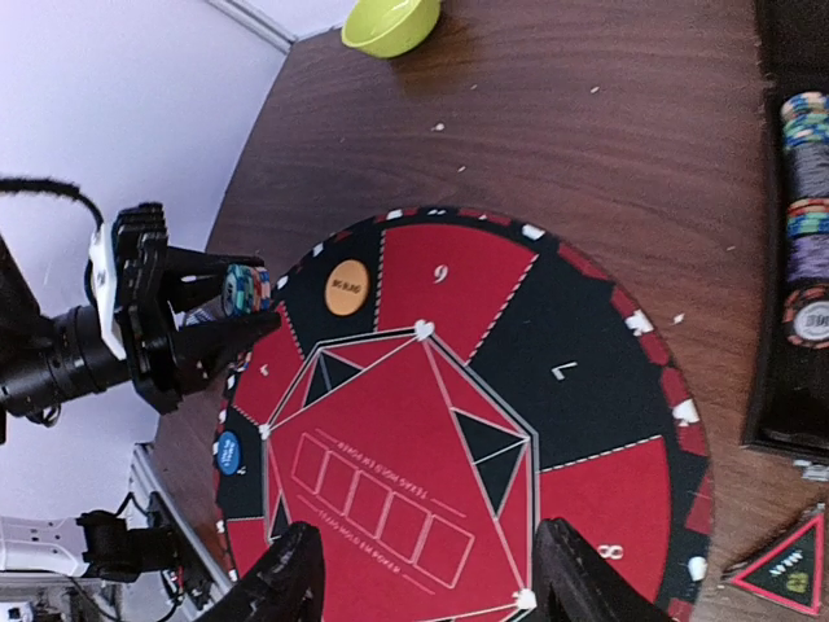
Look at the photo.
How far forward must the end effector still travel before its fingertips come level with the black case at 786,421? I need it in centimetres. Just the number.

6.2

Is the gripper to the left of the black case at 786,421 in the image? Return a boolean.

true

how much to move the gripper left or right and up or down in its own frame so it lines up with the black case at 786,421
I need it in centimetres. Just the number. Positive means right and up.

[18.0, -2.9]

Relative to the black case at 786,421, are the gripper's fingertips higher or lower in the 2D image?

lower

